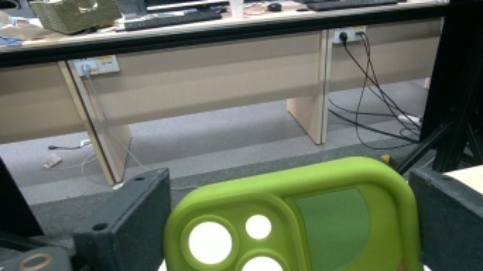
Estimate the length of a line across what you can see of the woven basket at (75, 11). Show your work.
Real span ~ 36.0 cm
Opposite edges: (36, 14), (120, 14)
Span in pixels = 120 - 36 = 84 px
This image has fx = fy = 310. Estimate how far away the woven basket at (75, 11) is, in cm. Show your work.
Depth = focal length * real span / span in pixels = 310 * 36.0 / 84 = 132.9 cm
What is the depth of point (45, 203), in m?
1.573
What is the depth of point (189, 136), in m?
2.096
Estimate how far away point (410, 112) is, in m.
2.088
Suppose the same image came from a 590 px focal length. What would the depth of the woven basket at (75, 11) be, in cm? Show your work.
Depth = focal length * real span / span in pixels = 590 * 36.0 / 84 = 252.9 cm
